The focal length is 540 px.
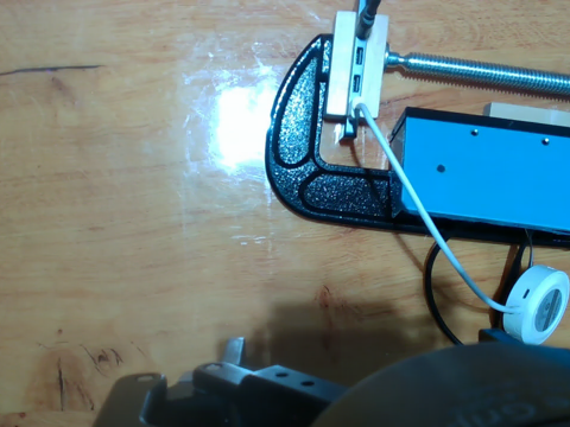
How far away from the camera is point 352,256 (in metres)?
0.427

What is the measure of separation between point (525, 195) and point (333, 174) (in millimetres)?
134

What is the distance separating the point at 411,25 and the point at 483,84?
7.3cm

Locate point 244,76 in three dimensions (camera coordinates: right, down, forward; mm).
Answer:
(-32, -108, 422)

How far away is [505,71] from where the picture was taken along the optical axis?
1.343ft

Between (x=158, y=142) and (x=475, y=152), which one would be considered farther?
(x=158, y=142)

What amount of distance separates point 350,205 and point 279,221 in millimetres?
57

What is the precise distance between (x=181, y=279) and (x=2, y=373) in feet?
0.523

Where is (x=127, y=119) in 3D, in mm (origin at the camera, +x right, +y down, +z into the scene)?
(-124, -74, 419)

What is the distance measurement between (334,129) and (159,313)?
7.89 inches

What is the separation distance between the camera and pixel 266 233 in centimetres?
42.4

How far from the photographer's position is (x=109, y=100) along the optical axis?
0.418 meters

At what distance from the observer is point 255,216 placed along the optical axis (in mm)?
424

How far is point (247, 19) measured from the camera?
0.421m

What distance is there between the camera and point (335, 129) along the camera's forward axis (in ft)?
1.387

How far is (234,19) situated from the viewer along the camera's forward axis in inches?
16.55

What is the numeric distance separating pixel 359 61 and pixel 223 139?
0.388ft

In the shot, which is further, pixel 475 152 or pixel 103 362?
pixel 103 362

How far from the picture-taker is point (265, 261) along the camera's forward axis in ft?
1.393

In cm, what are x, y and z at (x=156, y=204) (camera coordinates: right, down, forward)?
(-10.2, -0.7, 42.1)
